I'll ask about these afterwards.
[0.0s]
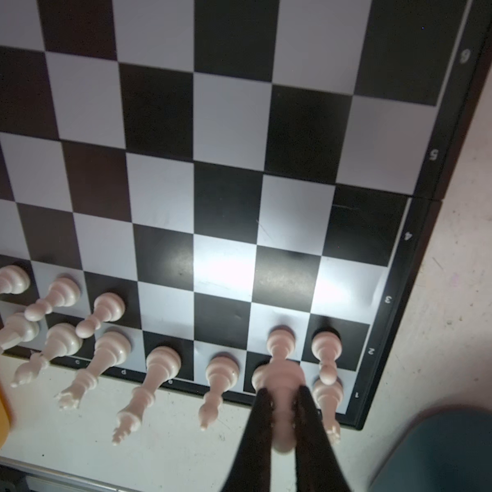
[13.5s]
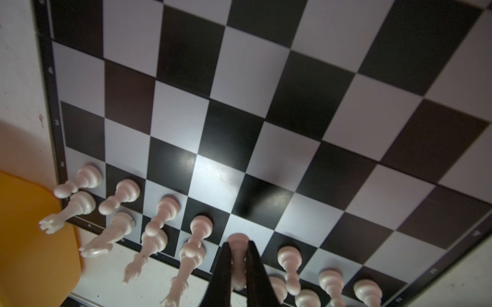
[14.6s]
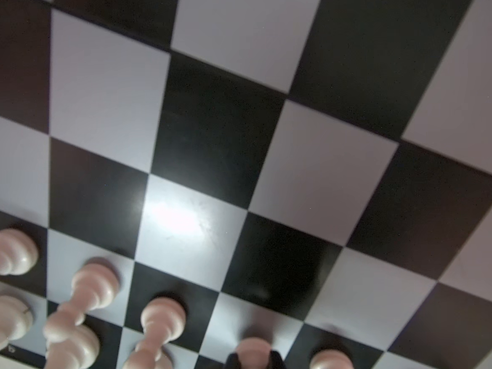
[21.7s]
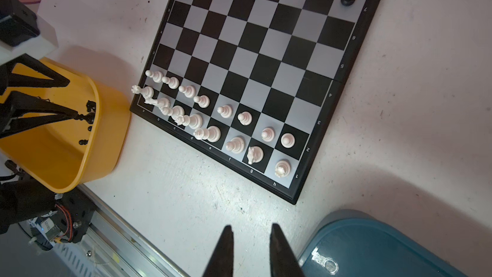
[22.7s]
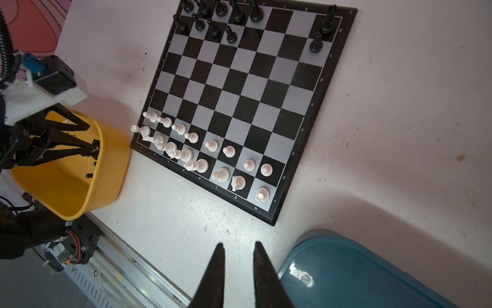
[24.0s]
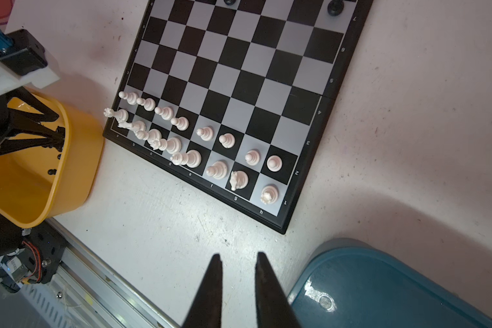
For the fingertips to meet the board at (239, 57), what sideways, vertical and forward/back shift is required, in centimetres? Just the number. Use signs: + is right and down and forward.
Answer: (0.8, -5.3, 21.3)
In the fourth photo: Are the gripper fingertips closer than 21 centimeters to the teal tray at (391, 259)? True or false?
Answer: true
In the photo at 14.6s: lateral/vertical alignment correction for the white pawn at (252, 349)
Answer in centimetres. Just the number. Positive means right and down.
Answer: (0.2, -0.4)
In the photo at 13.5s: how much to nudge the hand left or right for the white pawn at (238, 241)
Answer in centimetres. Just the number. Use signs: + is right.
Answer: 0.2
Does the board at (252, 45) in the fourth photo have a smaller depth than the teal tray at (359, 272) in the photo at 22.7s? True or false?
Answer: false
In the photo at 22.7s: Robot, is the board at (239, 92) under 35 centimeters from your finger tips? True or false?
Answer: true
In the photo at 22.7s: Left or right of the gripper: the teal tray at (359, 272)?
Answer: right
